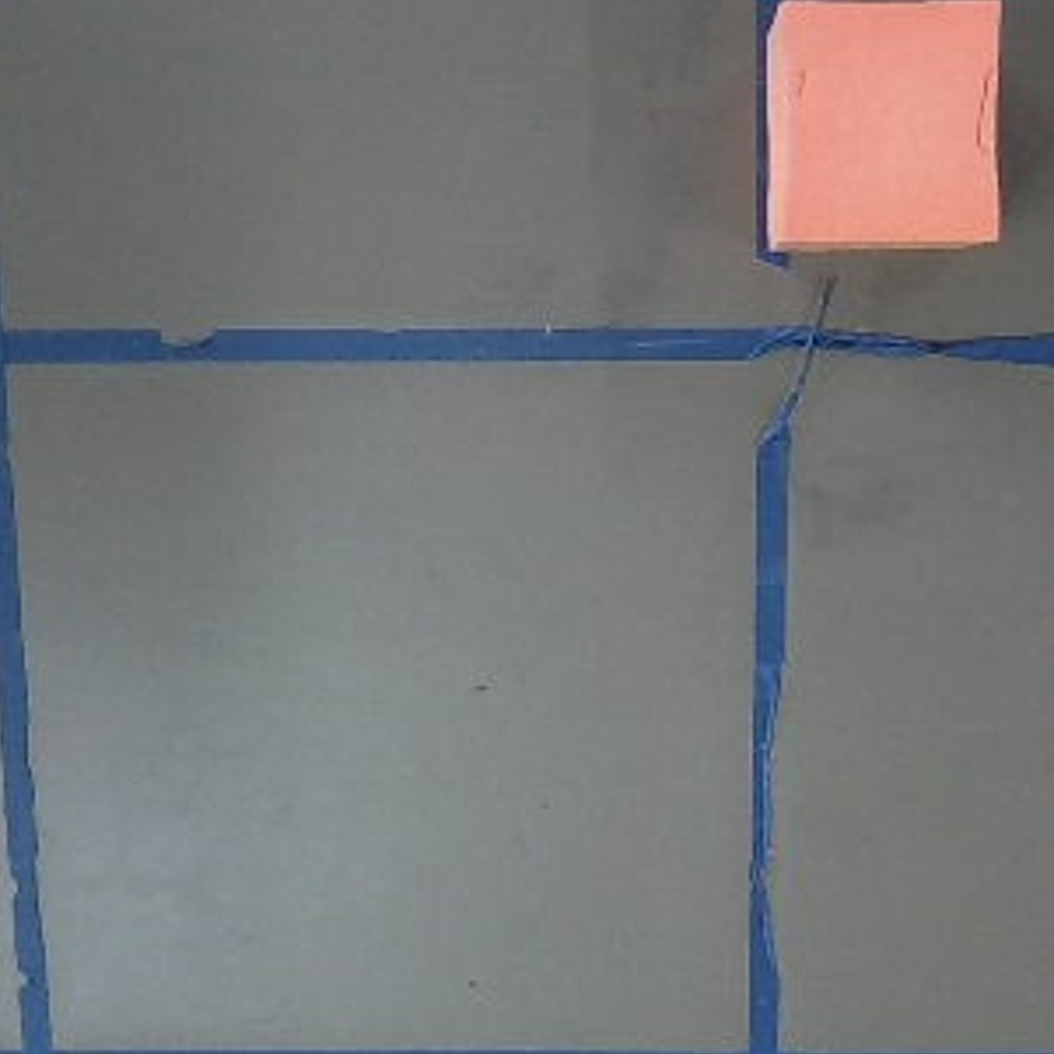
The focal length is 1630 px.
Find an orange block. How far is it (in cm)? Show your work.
Position in the image: (884, 85)
Edge pixels: (884, 5), (884, 246)
Size in the image = 246 - 5 = 241 px
Real size: about 6.3 cm
Depth = focal length * real size / size in the image = 1630 * 6.3 / 241 = 42.6 cm
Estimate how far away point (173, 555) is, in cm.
51.6
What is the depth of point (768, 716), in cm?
52.3
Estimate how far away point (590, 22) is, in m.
0.49
